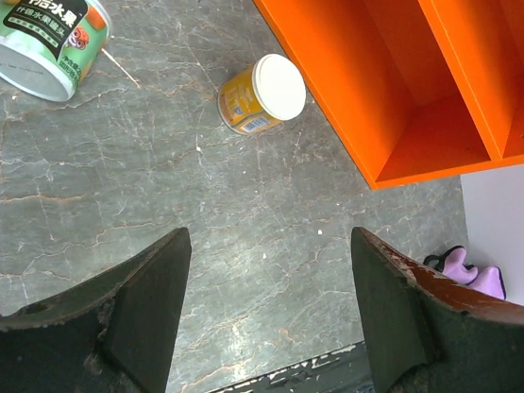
Which horizontal direction in the frame leads the green-labelled can at (41, 40) to the short pale-lidded can at (265, 94)? Right.
Does the short pale-lidded can at (265, 94) have a width above 4.1 inches? Return a boolean. False
Imagine the robot picked up the short pale-lidded can at (265, 94) and placed it at the green-labelled can at (41, 40). Would it have moved the object closer to the camera or farther from the camera? Closer.
